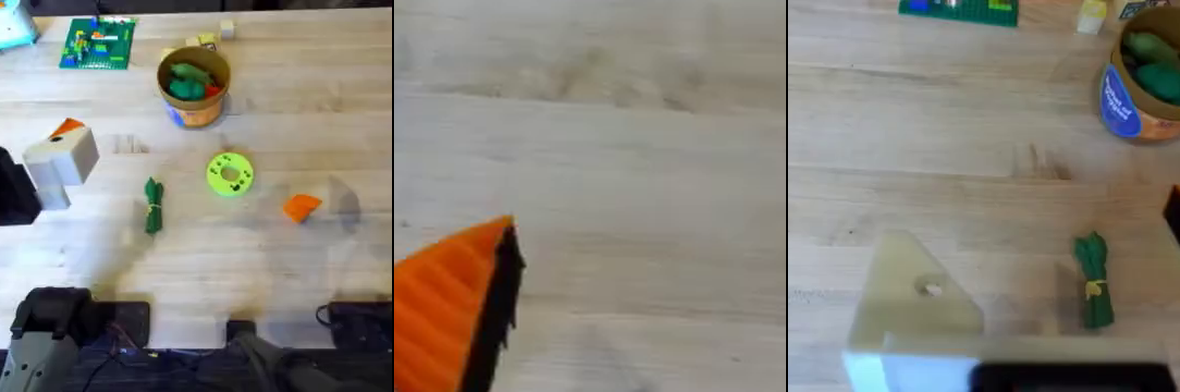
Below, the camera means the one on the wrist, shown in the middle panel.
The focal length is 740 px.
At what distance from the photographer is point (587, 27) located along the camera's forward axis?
513 millimetres

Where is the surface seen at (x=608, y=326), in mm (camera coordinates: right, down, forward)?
(11, 74, 419)

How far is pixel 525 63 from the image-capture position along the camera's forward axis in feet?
1.649

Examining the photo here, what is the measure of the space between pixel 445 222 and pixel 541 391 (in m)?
0.119

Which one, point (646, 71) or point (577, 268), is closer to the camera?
point (577, 268)

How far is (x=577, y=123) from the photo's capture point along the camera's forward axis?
0.479m

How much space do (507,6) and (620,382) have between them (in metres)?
0.275

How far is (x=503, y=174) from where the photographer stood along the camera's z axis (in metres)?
0.467

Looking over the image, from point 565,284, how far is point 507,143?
0.103 meters

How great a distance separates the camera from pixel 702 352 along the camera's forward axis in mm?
408

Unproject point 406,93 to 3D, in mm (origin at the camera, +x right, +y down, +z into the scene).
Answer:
(-119, -68, 497)

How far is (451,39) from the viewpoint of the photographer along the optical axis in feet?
1.689

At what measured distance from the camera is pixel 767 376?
39.9 centimetres

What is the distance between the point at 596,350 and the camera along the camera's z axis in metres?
0.413

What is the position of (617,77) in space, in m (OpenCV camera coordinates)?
(0.019, -0.080, 0.493)

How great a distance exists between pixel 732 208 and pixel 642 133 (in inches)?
3.02

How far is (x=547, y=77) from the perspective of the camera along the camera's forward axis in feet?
1.629

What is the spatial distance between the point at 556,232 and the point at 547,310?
1.93 inches

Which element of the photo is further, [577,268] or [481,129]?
[481,129]

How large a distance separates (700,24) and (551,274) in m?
0.206
